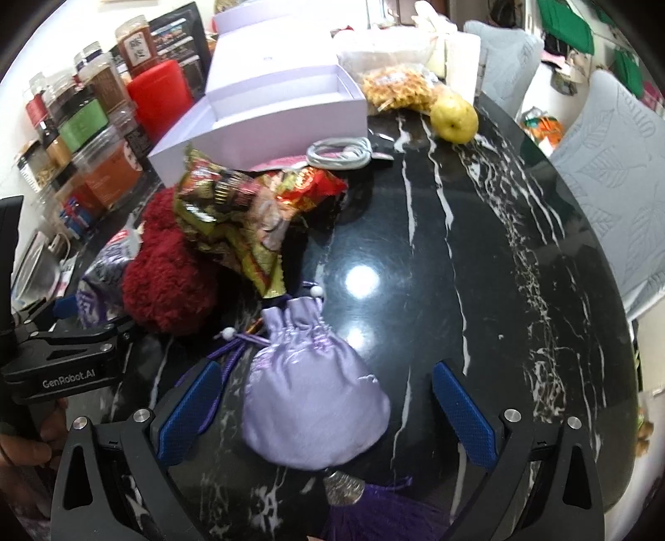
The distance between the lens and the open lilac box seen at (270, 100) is 334 mm.
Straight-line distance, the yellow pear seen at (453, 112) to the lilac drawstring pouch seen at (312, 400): 264 mm.
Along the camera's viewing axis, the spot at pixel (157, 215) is 136 mm out.
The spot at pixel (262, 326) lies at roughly 142 mm from the camera.
